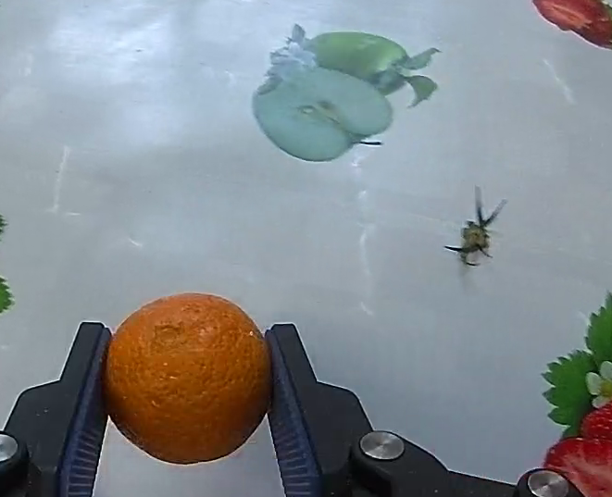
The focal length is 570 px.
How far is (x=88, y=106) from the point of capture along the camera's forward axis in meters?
0.243

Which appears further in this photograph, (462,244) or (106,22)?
(106,22)

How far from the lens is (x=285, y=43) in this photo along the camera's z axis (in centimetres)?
26.6

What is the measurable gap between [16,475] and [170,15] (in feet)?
0.882

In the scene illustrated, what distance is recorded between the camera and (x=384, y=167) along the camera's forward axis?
0.732 ft

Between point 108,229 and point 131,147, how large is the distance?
1.65 inches

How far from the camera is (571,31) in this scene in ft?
0.916

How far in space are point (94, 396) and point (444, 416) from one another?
0.113m

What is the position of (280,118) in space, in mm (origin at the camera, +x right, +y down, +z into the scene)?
(-10, -55, 237)

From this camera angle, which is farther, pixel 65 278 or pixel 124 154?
pixel 124 154

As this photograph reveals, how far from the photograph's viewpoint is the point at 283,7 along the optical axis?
0.935 ft

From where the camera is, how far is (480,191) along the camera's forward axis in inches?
8.51

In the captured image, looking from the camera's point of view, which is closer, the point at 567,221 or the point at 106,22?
the point at 567,221

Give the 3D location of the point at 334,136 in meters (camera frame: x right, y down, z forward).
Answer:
(0.012, -0.045, 0.232)

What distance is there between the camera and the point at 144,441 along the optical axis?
10.1cm

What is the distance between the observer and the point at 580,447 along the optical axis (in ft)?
0.526

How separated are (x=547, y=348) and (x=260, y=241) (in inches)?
4.27

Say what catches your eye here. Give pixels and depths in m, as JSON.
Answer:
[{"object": "orange", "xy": [189, 375], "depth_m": 0.098}]
